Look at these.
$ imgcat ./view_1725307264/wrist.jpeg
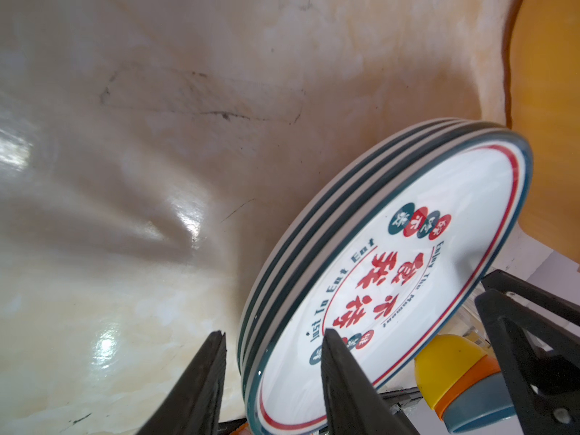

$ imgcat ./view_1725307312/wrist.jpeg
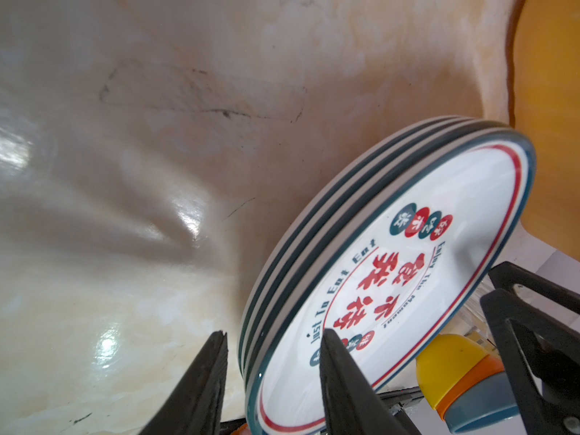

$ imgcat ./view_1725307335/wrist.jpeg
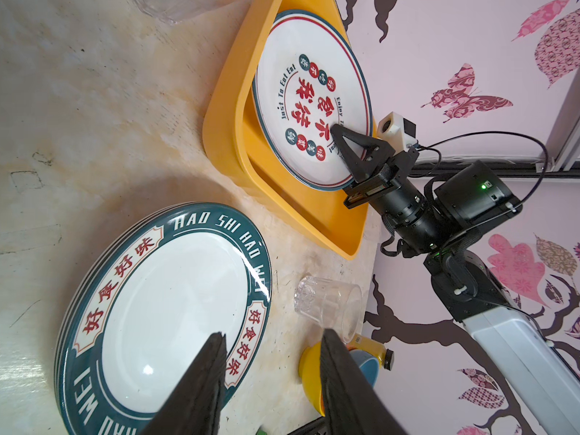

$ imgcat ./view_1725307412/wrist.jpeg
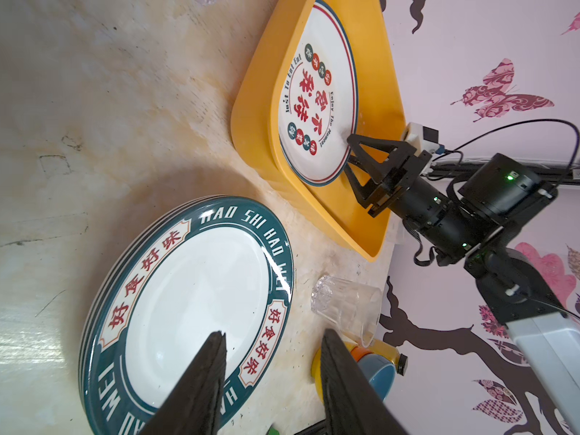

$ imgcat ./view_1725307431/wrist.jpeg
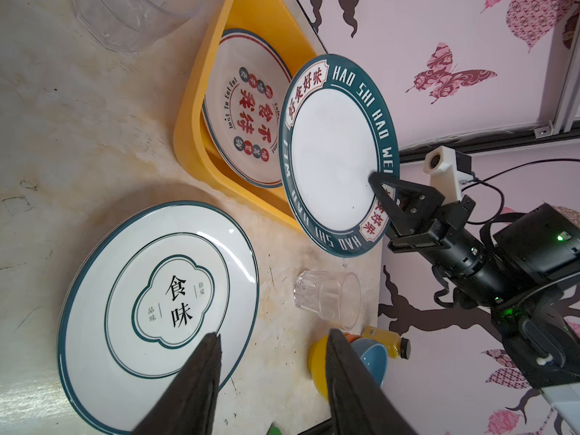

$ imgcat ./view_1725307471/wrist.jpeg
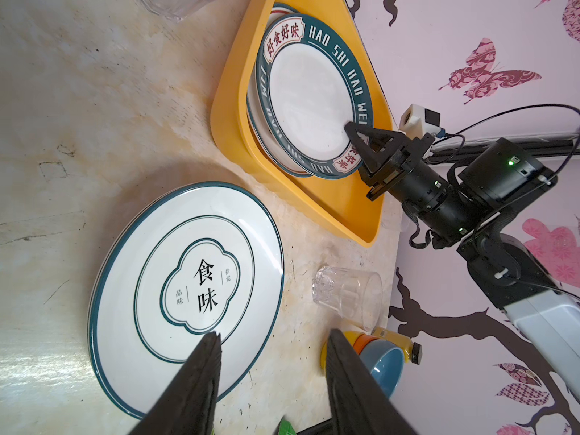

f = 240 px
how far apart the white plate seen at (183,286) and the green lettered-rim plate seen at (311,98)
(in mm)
271 millimeters.
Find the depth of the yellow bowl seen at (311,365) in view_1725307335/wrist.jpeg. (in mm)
432 millimeters.
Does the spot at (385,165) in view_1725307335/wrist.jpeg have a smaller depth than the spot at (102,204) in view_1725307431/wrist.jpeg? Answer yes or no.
No.
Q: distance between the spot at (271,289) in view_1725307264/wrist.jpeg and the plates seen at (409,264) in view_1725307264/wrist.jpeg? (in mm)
115 millimeters.
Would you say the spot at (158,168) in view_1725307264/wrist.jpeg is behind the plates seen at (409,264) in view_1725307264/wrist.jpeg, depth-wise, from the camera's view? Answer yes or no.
No.
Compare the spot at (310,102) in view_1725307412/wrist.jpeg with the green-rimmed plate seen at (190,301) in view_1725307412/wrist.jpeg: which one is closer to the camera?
The green-rimmed plate seen at (190,301) in view_1725307412/wrist.jpeg.
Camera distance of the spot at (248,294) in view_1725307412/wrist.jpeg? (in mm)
266 millimeters.
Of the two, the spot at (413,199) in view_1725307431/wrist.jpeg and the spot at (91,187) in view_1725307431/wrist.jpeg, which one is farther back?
The spot at (413,199) in view_1725307431/wrist.jpeg.
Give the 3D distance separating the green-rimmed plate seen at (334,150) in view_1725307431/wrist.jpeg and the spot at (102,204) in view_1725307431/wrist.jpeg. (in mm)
238 millimeters.
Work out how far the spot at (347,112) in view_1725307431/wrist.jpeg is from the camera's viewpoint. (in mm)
288 millimeters.
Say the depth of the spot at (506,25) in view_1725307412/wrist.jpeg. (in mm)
477 millimeters.
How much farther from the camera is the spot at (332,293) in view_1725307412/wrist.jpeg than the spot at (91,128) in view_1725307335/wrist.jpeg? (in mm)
236 millimeters.
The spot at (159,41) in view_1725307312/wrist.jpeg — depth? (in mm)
64 millimeters.
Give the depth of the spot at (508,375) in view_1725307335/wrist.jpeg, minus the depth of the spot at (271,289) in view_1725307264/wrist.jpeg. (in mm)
215 millimeters.
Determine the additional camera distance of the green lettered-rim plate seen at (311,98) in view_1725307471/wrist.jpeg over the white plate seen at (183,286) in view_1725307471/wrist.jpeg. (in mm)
107 millimeters.
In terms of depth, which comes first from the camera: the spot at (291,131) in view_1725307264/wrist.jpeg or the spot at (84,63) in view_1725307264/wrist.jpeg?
The spot at (84,63) in view_1725307264/wrist.jpeg.
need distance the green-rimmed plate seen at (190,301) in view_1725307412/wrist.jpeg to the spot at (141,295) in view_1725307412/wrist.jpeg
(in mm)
50 millimeters.
